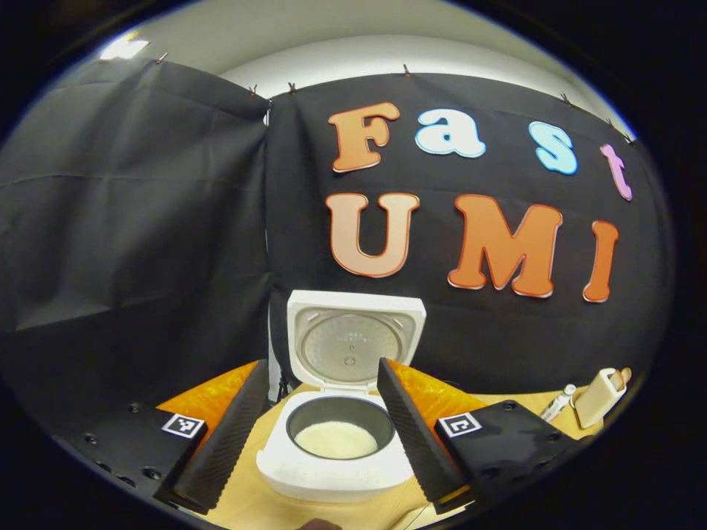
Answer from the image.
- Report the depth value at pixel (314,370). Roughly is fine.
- Around 420mm
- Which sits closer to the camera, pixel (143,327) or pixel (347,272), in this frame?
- Pixel (143,327)
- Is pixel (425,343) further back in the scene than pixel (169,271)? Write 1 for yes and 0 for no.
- 1
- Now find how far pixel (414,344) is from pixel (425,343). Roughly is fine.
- Around 406mm
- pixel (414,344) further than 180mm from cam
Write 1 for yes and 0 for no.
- 1
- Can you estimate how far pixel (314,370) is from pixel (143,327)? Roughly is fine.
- Around 539mm
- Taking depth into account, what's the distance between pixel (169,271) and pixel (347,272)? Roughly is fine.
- Around 612mm
